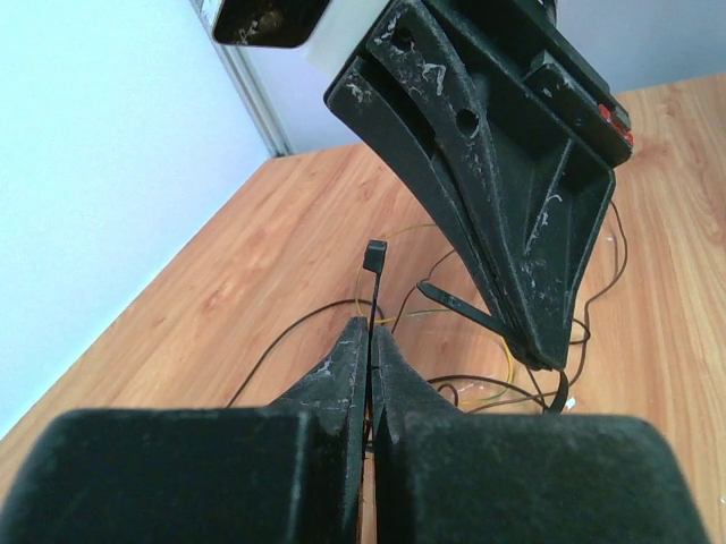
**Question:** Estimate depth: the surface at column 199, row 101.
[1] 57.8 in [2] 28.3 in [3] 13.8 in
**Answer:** 2

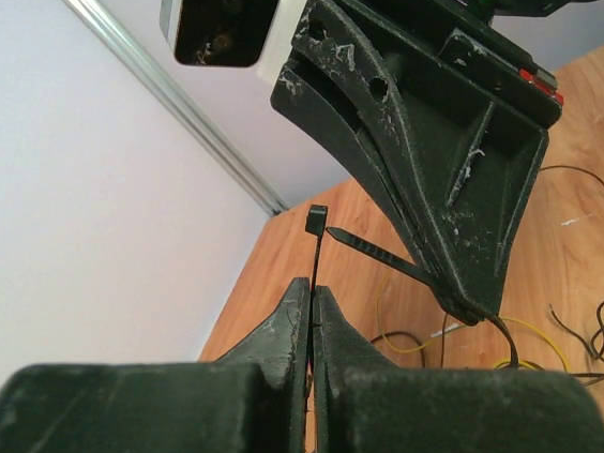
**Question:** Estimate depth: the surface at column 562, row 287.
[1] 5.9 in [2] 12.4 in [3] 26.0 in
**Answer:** 2

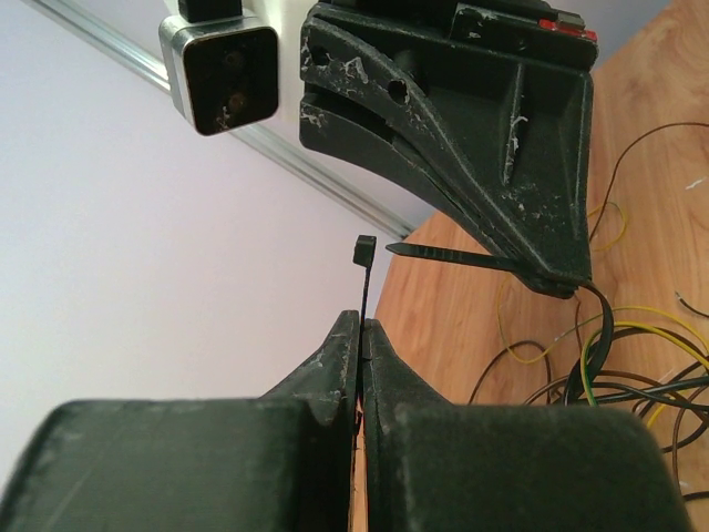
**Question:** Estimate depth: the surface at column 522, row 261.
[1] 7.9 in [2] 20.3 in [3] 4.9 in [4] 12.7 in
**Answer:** 3

